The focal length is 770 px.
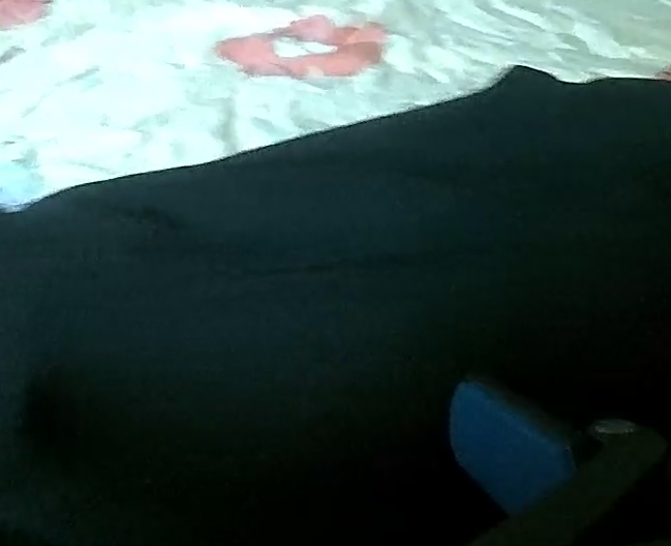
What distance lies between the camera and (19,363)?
180 mm

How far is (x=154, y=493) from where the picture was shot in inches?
6.06

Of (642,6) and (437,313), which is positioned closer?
(437,313)

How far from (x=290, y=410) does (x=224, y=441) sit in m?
0.016

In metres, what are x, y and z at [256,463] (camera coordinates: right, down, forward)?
(-0.016, 0.041, 0.160)

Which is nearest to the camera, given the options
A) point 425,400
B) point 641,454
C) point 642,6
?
point 641,454

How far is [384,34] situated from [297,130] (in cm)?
12.5

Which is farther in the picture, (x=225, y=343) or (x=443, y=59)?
(x=443, y=59)

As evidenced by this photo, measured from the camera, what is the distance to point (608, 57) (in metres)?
0.374

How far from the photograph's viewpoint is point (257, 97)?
14.05 inches

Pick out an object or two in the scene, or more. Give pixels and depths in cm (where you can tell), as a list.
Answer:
- bed [121, 50]: 43.5 cm
- black pants [329, 246]

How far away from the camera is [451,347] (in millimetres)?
188

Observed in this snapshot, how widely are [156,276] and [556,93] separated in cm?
17.0

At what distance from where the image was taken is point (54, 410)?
0.555 ft

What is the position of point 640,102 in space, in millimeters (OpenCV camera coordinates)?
(118, -62, 275)

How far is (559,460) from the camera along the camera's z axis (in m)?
0.105

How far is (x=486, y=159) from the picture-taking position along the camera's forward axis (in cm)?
24.9

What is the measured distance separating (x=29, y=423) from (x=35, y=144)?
0.204 meters
